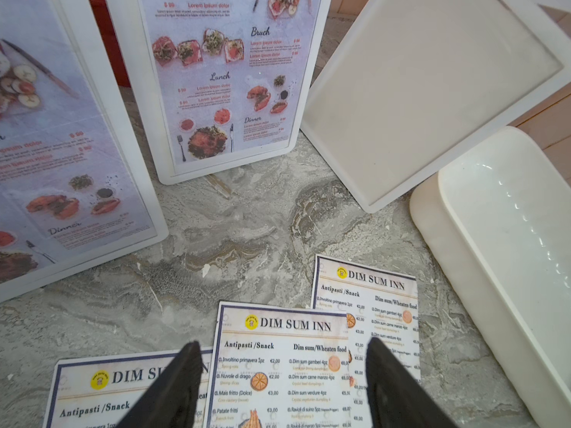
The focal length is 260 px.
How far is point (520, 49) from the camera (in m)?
0.200
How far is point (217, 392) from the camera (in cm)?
22.9
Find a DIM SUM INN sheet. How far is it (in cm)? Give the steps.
Position in the image: (278, 384)
Endpoints: (211, 365), (348, 365)
Span in pixels = 348 - 211 = 137 px
Real span ≈ 13.8 cm
Depth = focal length * real span / span in pixels = 260 * 13.8 / 137 = 26.2 cm
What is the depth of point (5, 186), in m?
0.145
